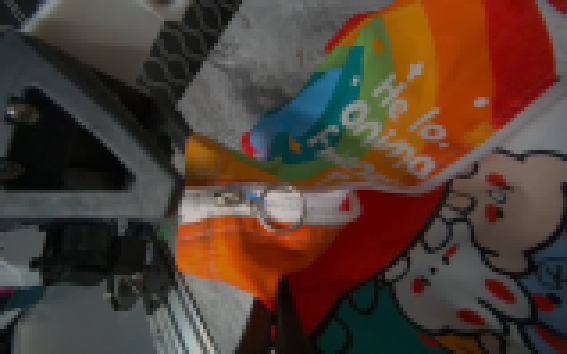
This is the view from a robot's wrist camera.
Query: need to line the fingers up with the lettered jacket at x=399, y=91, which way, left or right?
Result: Right
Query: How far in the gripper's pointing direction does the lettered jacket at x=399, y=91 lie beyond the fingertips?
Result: 13 cm
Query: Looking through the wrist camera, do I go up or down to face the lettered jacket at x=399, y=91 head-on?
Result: Up
